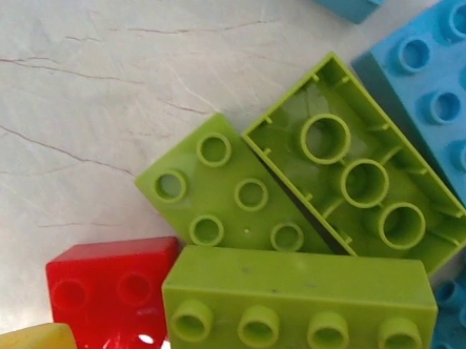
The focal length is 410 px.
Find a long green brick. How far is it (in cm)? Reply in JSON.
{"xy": [300, 325], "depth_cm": 9.4}
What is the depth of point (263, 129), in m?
0.112
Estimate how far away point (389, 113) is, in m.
0.118
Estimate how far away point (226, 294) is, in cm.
9.3
